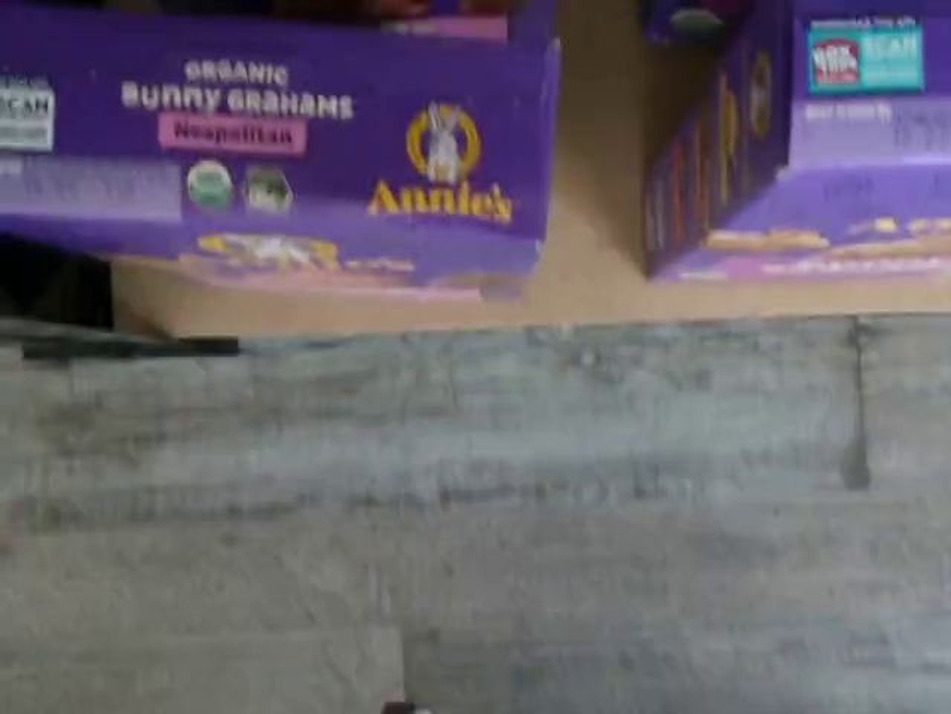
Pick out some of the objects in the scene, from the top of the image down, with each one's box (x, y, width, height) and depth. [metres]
1. purple cracker box: [0, 0, 560, 296]; 0.194 m
2. purple cracker box: [643, 0, 308, 281]; 0.195 m
3. brown cardboard box: [113, 0, 838, 336]; 0.394 m

